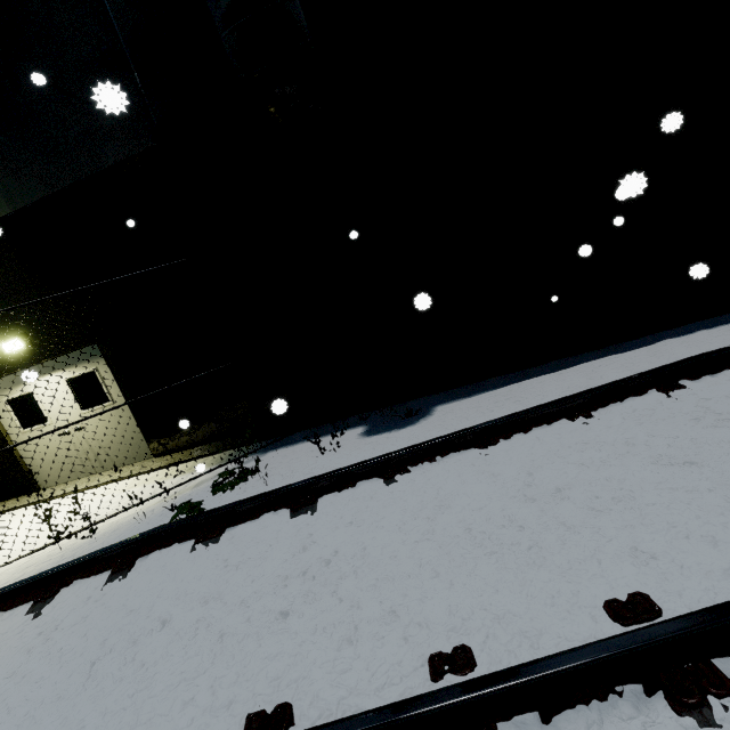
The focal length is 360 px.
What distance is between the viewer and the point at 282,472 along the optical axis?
4234 mm

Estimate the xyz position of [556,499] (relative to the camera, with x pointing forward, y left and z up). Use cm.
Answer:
(249, -131, -92)

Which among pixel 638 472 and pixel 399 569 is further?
pixel 638 472

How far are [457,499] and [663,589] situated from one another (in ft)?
4.24

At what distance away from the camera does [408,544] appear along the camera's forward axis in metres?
2.51

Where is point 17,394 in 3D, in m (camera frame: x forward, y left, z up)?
(7.35, 7.00, -0.59)

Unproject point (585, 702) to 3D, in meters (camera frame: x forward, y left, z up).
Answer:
(1.38, -0.83, -1.27)

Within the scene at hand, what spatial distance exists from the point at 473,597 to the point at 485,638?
23 cm

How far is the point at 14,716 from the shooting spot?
218cm

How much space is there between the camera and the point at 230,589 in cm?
264

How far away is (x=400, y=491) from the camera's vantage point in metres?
3.12

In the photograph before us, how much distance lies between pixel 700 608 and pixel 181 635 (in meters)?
2.83

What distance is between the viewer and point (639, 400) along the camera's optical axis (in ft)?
10.7

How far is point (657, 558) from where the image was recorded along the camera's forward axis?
1840 millimetres

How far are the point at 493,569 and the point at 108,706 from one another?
2266 millimetres

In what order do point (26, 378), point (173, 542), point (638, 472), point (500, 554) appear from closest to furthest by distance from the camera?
point (500, 554) < point (638, 472) < point (173, 542) < point (26, 378)

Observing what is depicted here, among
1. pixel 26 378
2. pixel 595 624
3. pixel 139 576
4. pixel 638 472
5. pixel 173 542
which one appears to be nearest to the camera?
pixel 595 624

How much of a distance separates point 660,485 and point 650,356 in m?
2.50

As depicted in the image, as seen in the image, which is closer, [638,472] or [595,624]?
[595,624]

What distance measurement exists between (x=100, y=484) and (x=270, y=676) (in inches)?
271

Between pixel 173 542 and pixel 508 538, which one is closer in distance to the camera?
pixel 508 538

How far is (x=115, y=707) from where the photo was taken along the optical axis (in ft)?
6.59

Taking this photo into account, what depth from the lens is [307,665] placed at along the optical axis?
6.12 ft
